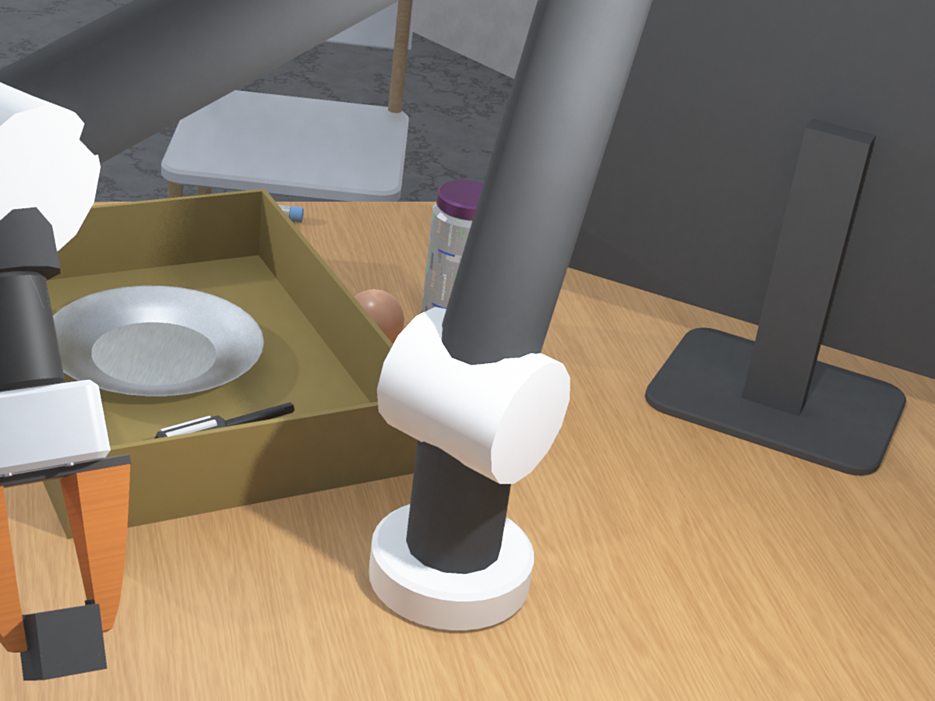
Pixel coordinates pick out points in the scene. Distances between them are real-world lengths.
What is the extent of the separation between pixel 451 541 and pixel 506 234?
0.236m

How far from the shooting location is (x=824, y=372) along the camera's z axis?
152.4 cm

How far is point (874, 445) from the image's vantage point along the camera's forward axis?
1419mm

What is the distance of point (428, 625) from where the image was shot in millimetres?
1148

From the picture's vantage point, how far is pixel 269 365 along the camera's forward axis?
1434 millimetres

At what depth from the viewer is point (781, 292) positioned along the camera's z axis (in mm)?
1403

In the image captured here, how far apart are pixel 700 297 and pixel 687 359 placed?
0.075 metres

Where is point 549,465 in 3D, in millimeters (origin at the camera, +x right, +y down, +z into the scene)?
(70, 98, 1352)

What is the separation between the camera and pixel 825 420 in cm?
144.8

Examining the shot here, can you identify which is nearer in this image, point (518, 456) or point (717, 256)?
point (518, 456)

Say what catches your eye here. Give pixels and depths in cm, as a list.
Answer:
- cube (64, 643): 83.6 cm

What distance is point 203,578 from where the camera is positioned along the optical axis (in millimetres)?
1172

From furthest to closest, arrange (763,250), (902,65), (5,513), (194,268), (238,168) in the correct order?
(238,168)
(194,268)
(763,250)
(902,65)
(5,513)

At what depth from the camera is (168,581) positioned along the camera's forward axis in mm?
1164

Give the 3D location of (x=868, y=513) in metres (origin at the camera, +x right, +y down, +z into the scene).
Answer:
(0.340, 0.139, 1.343)

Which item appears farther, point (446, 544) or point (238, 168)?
point (238, 168)

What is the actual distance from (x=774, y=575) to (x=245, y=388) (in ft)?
1.586

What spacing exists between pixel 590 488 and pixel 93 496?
1.832 feet
